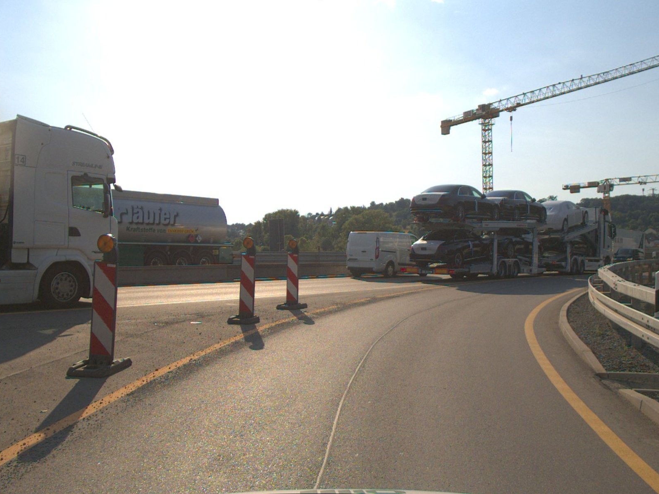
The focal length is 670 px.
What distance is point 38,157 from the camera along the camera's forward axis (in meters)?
13.4

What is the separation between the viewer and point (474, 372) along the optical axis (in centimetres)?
801

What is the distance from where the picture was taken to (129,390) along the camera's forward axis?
6633 millimetres

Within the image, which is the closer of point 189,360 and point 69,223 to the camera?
point 189,360

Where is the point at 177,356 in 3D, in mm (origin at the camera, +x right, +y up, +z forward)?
(-1956, -1348, 8532)

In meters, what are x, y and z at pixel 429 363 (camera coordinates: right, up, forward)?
(1.28, -1.42, 8.58)

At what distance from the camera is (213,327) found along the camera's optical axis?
38.3 feet

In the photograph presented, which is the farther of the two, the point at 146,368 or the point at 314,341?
the point at 314,341

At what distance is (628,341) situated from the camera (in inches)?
412

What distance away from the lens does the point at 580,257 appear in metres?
36.8

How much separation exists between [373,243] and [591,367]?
66.9ft

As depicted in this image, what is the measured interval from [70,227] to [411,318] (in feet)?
24.2

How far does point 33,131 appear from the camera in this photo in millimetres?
13398

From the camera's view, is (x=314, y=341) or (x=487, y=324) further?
(x=487, y=324)

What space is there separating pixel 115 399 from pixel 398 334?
5638 mm

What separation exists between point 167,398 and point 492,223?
79.1 feet

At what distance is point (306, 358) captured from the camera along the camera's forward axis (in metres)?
8.60

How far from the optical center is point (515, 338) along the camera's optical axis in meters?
10.7

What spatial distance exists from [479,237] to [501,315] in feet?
49.3

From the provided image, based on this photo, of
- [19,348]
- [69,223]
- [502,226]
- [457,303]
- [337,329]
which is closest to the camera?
[19,348]

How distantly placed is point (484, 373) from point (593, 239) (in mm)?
35120

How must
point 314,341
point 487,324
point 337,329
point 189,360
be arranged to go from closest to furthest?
point 189,360 → point 314,341 → point 337,329 → point 487,324

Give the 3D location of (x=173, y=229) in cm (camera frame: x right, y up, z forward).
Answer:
(-677, 74, 2866)
